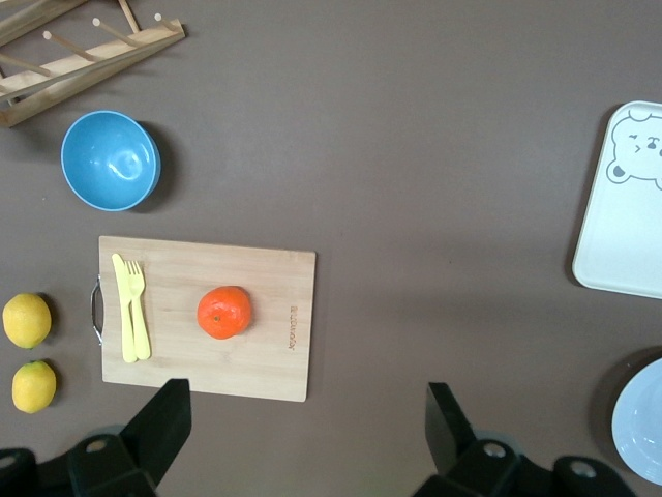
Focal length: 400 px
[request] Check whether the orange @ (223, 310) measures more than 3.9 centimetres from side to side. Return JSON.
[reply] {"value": true}
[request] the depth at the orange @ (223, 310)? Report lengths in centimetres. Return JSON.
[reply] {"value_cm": 55.4}
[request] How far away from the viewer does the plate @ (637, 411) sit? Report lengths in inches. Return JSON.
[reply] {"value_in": 23.8}
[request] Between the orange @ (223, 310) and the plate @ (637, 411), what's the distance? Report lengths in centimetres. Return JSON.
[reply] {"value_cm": 63.8}
